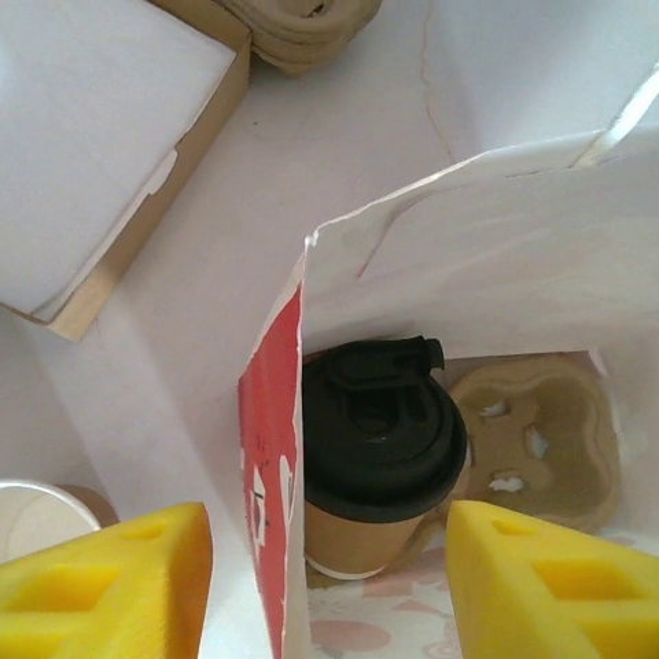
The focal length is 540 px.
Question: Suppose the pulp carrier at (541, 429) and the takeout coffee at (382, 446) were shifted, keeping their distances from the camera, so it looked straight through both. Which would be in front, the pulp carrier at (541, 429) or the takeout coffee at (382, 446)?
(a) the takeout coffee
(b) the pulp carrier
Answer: a

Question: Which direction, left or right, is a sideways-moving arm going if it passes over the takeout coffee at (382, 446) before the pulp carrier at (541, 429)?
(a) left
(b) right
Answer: b

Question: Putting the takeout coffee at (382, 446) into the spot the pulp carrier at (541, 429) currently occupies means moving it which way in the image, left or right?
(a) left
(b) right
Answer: b

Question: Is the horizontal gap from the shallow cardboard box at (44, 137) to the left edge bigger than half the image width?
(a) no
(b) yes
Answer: a

